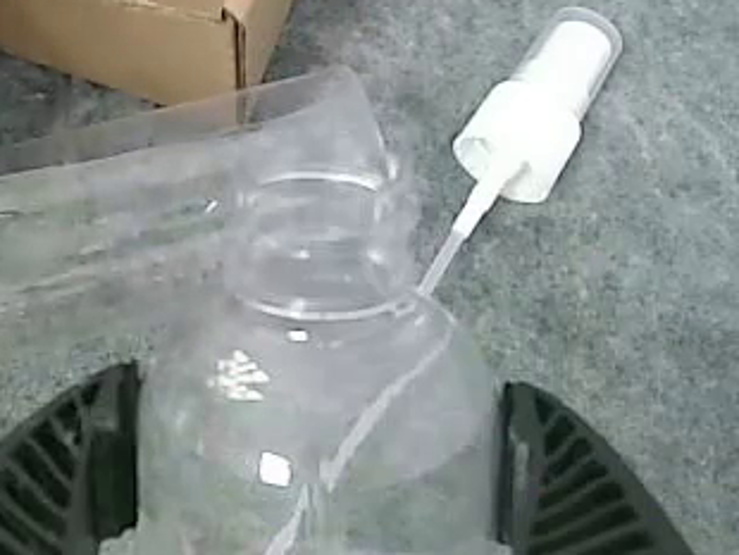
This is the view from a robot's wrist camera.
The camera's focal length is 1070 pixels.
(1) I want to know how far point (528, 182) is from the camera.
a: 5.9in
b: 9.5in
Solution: b
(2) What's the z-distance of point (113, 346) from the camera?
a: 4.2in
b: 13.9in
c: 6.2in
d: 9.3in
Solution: d
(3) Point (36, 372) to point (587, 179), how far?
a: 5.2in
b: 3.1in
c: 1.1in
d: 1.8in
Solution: a
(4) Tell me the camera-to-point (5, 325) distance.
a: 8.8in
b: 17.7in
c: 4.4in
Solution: a
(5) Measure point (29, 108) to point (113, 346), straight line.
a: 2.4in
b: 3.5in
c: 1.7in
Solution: a
